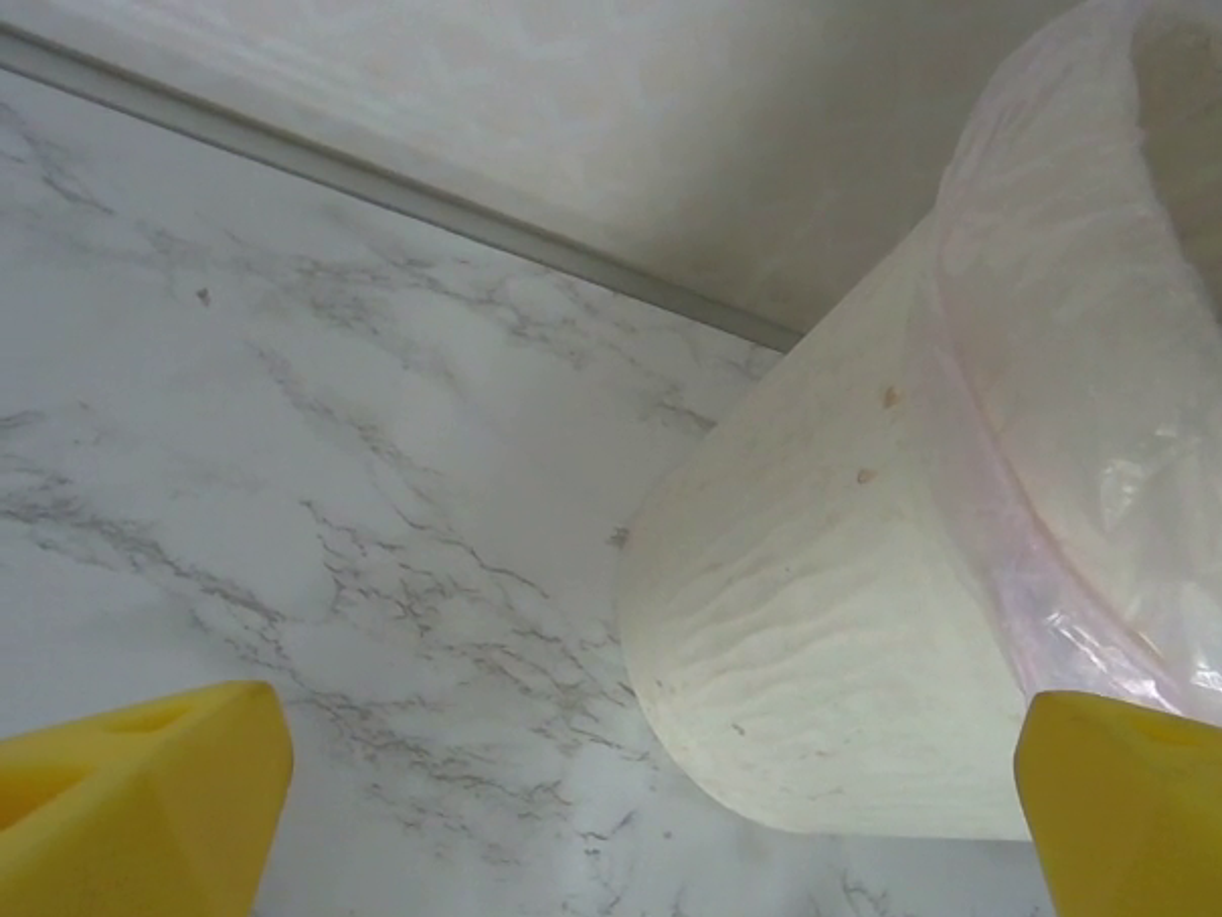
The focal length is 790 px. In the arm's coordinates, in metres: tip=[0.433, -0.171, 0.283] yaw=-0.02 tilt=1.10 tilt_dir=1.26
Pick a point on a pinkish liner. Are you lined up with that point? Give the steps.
Pinkish liner: at (1073, 509)
Where the gripper would land if it went straight down: (305, 848)
Gap right in the image ≈ 0.111 m
Gap up in the image ≈ 0.061 m
Image right, in the arm's axes = (cos(yaw), sin(yaw)) = (cos(-0.02), sin(-0.02)) = (1.000, -0.020)
Image up, in the arm's axes = (-sin(yaw), cos(yaw)) = (0.020, 1.000)
Move = gap right × image right + gap up × image up = 0.111 × (1.000, -0.020) + 0.061 × (0.020, 1.000) = (0.112, 0.059) m
Goal = tip + move = (0.433, -0.171) + (0.112, 0.059) = (0.545, -0.112) m
Distance to move = √(0.112² + 0.059²) = 0.127 m
Lined up (within 0.02 m)? 0.127 ≥ 0.02, so no
